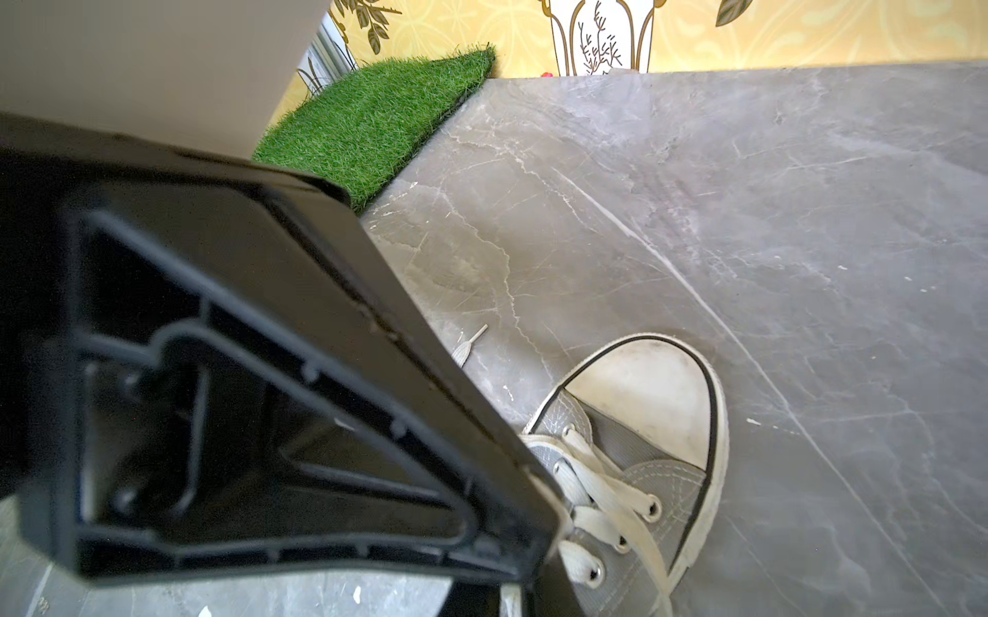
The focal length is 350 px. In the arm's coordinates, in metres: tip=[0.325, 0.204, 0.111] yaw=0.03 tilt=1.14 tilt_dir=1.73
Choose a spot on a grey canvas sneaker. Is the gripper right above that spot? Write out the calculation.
Grey canvas sneaker: pixel (625, 431)
Where the gripper would land: (562, 551)
Gap right in the picture: about 0.038 m
Gap up in the picture: about 0.039 m
Picture right, in the arm's axes = (cos(yaw), sin(yaw)) = (cos(0.03), sin(0.03)) = (1.000, 0.030)
Picture up, in the arm's axes = (-sin(yaw), cos(yaw)) = (-0.030, 1.000)
Move = gap right * picture right + gap up * picture up = 0.038 * (1.000, 0.030) + 0.039 * (-0.030, 1.000) = (0.037, 0.040) m
New position = tip + move = (0.325, 0.204) + (0.037, 0.040) = (0.362, 0.244) m
Length of the move = sqrt(0.037^2 + 0.040^2) = 0.054 m
Lined up (within 0.02 m)? 0.054 >= 0.02, so no
